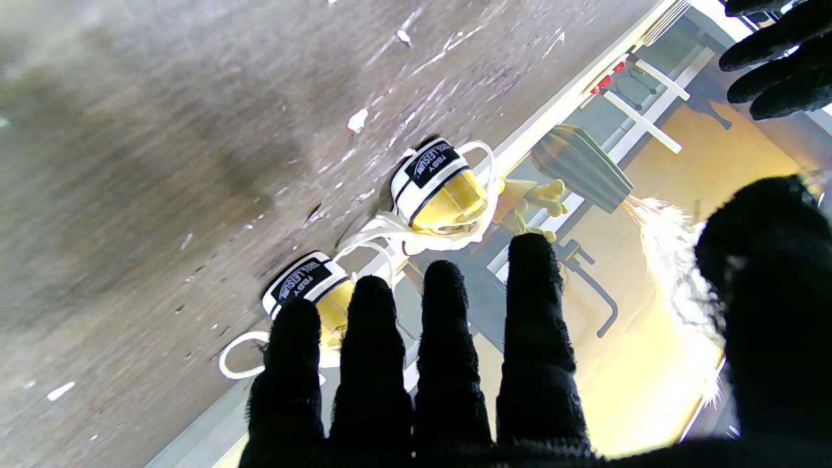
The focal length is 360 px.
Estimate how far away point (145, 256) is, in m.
0.123
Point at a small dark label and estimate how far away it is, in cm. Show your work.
Position in the image: (437, 156)
Endpoints: (411, 179), (451, 146)
Apparent size = sqrt((451 - 411)^2 + (179 - 146)^2) = 52 px
Real size ≈ 4.0 cm
Depth = focal length * real size / apparent size = 360 * 4.0 / 52 = 27.7 cm
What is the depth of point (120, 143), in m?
0.082
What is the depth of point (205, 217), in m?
0.133
